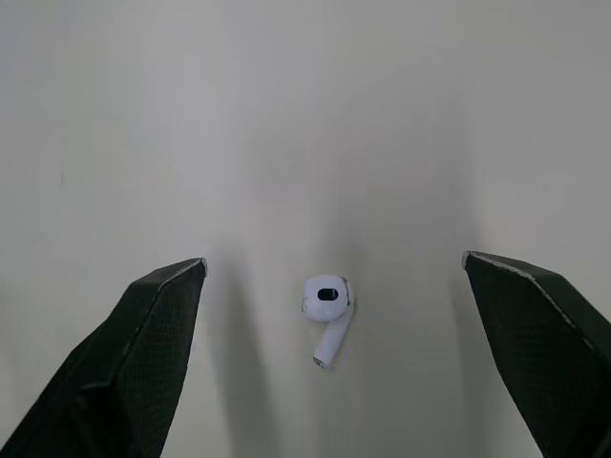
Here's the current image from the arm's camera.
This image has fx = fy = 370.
Operator: Find the real distance, not the image one, between the table seen at (x=286, y=115) and the spot at (x=447, y=185).
[1] 59 millimeters
[2] 107 millimeters
Robot: 1
Operator: Need depth of the table seen at (x=286, y=115) from the camera.
[1] 224 millimeters
[2] 127 millimeters
[3] 398 millimeters
Robot: 2
Operator: Which one is closer to the lens, the spot at (x=317, y=190) or the spot at (x=508, y=372), in this image?
[1] the spot at (x=508, y=372)
[2] the spot at (x=317, y=190)
Robot: 1
Operator: Compute the depth of the spot at (x=447, y=185) in camera coordinates.
[1] 124 millimeters
[2] 209 millimeters
Robot: 1
Operator: As seen in the photo, which lies farther from the camera: the spot at (x=108, y=343) or the spot at (x=330, y=142)?
[1] the spot at (x=108, y=343)
[2] the spot at (x=330, y=142)
Robot: 2
Operator: The spot at (x=373, y=300) is how far from the camera?
[1] 125 millimeters
[2] 59 millimeters
Robot: 1
